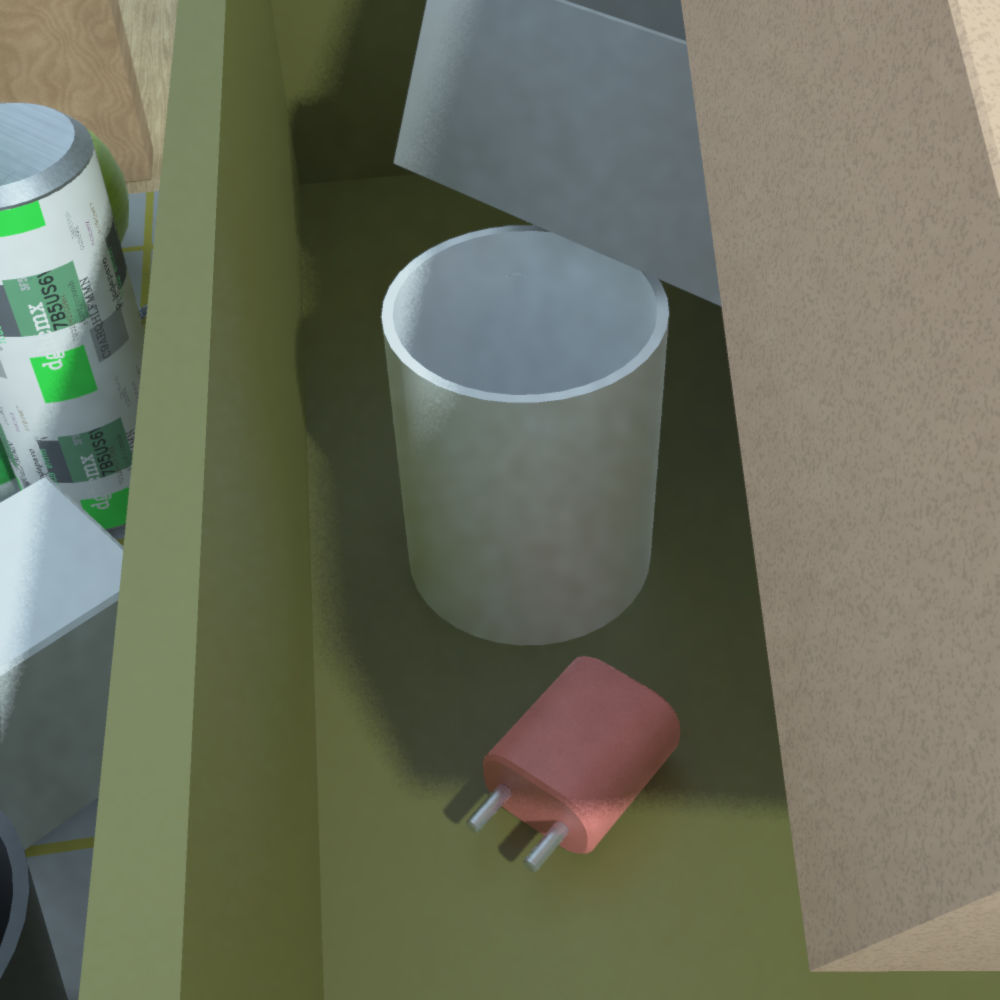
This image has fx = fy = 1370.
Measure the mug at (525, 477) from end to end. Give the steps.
Real size ≈ 12.5 cm
Endpoints: (525, 225), (525, 644)
Apparent size = 644 − 225 = 419 px
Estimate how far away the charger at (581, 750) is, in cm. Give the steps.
Real size ≈ 4.9 cm
Endpoints: (524, 821), (637, 682)
Apparent size = √((637 − 524)² + (821 − 682)²) = 179 px
Depth = focal length × real size ÷ apparent size = 1370 × 4.9 ÷ 179 = 37.5 cm
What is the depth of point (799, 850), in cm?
20.6
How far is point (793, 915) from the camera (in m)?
0.354
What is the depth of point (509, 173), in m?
0.392
